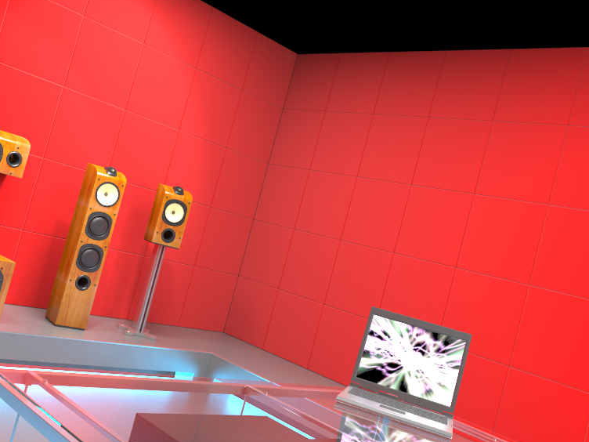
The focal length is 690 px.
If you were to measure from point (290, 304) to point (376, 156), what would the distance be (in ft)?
4.39

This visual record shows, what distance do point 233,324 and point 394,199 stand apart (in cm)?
182

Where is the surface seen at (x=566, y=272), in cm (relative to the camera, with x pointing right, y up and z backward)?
(157, -30, -413)

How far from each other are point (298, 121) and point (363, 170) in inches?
35.0

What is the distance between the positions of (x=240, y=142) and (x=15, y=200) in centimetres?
195

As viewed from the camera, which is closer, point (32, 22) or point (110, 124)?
point (32, 22)

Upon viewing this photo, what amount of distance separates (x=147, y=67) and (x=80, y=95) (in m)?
0.58

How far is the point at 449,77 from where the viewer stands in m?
4.95

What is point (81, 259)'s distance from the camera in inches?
169

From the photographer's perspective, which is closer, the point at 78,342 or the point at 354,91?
the point at 78,342

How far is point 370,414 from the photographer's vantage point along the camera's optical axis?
2.05 m

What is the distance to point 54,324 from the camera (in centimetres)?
428

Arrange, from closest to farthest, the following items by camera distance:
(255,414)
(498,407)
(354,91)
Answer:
(255,414) → (498,407) → (354,91)

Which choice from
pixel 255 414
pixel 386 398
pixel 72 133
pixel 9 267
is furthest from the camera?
pixel 72 133

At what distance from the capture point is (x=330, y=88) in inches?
224

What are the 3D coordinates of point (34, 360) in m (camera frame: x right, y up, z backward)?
(-1.47, -0.79, -3.89)

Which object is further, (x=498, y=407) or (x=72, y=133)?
(x=72, y=133)

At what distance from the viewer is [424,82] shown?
5078 millimetres

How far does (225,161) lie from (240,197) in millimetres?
368

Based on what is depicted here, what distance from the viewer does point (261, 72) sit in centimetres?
580

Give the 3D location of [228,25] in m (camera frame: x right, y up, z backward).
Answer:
(-0.53, 1.55, -5.47)

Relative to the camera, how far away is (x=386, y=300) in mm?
4916

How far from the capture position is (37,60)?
14.5 ft
